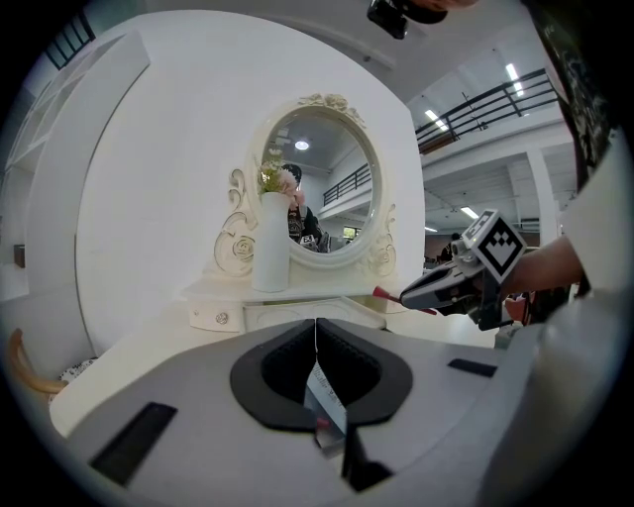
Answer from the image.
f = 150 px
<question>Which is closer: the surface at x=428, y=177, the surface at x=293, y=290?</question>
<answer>The surface at x=293, y=290</answer>
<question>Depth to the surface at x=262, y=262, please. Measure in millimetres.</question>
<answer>335 mm</answer>
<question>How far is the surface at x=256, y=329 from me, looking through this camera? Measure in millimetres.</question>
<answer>199 mm</answer>
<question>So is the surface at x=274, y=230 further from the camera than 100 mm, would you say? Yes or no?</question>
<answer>Yes</answer>
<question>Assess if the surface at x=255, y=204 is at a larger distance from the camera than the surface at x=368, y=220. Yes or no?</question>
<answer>No</answer>
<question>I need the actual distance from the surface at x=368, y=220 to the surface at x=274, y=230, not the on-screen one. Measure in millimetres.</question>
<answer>388 mm</answer>
